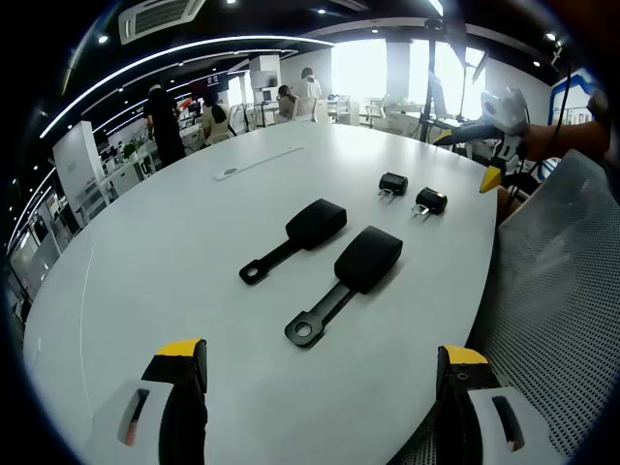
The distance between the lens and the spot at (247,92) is 3.154 metres.
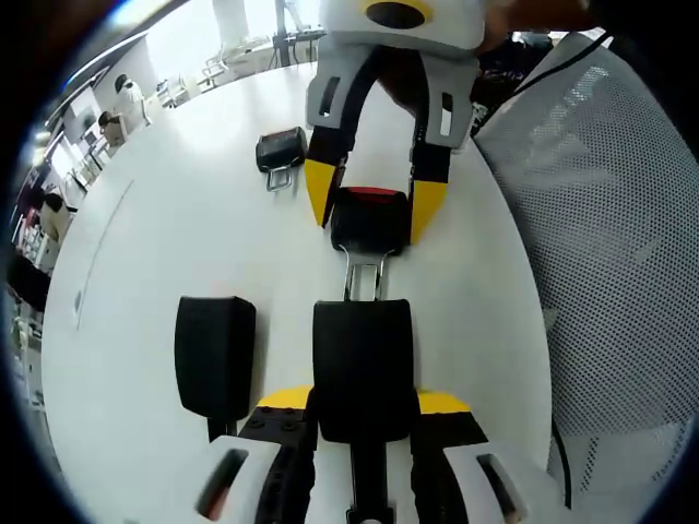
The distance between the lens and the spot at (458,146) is 0.110 metres.
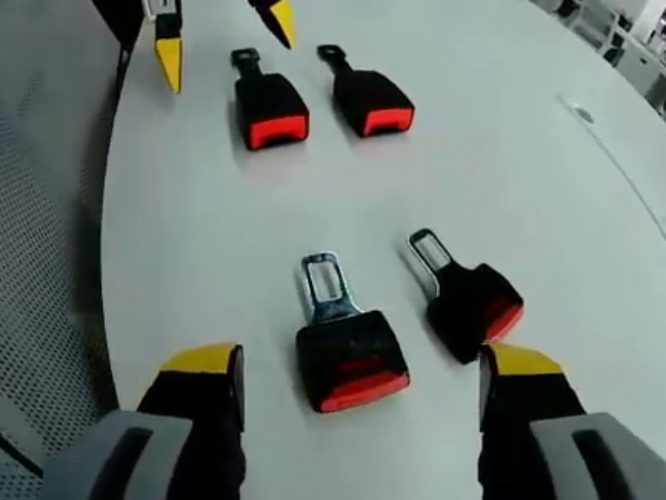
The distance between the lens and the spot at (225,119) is 0.254 metres.
